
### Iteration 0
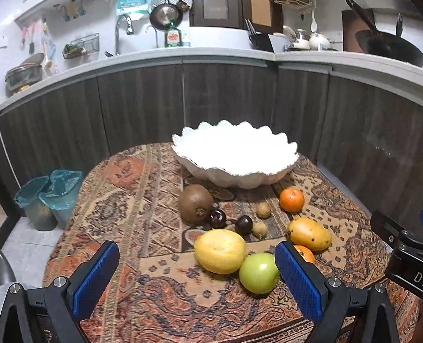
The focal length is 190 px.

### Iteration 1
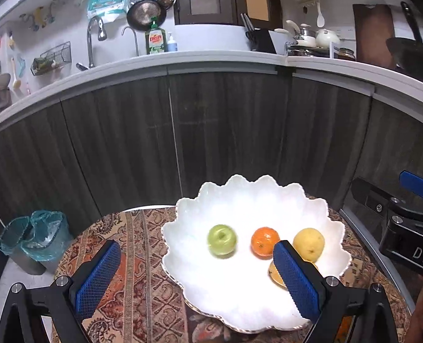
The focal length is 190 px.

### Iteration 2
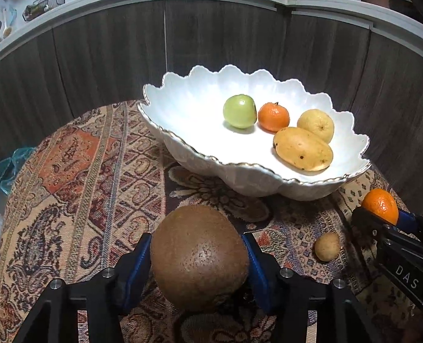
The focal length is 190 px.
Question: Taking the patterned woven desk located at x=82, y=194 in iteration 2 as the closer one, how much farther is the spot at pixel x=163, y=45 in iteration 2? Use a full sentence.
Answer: The range offset of the spot at pixel x=163, y=45 in iteration 2 beyond the patterned woven desk located at x=82, y=194 in iteration 2 is 36 centimetres.

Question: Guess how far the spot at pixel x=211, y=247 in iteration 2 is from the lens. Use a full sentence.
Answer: The photo places the spot at pixel x=211, y=247 in iteration 2 at a depth of 8 centimetres.

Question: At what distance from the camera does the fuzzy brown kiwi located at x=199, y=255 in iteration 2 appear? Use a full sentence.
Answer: The depth of the fuzzy brown kiwi located at x=199, y=255 in iteration 2 is 8 centimetres.

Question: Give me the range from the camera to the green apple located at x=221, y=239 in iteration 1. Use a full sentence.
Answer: The range from the camera to the green apple located at x=221, y=239 in iteration 1 is 27 centimetres.

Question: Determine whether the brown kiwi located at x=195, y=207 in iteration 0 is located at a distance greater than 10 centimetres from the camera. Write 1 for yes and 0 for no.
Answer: 1

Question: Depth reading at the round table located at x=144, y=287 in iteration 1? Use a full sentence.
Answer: The camera is separated from the round table located at x=144, y=287 in iteration 1 by 23 centimetres.

